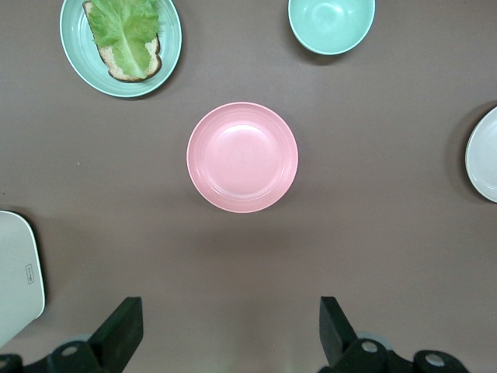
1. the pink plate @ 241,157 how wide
about 20.1 cm
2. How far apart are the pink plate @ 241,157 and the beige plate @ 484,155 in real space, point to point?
about 44.8 cm
